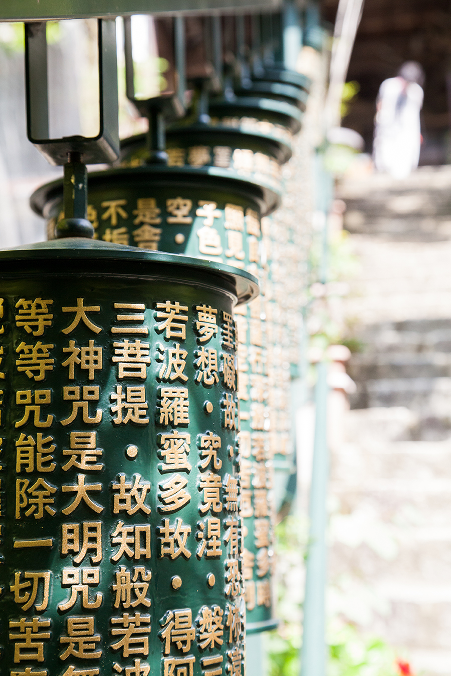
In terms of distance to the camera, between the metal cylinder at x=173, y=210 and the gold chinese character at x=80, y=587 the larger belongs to the metal cylinder.
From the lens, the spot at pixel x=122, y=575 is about 1.160 m away.
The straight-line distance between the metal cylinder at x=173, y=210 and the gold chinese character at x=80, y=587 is 0.564 m.
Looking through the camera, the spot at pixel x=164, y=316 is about 1.199 m away.
